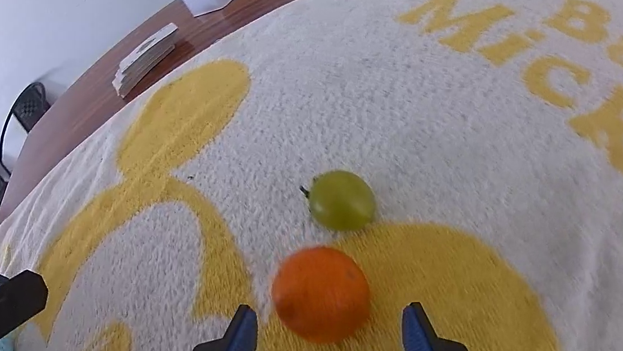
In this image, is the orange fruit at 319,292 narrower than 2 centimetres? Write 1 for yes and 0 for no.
0

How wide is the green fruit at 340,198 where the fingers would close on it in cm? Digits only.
2.9

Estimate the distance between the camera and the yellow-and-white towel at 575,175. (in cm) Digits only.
13.5

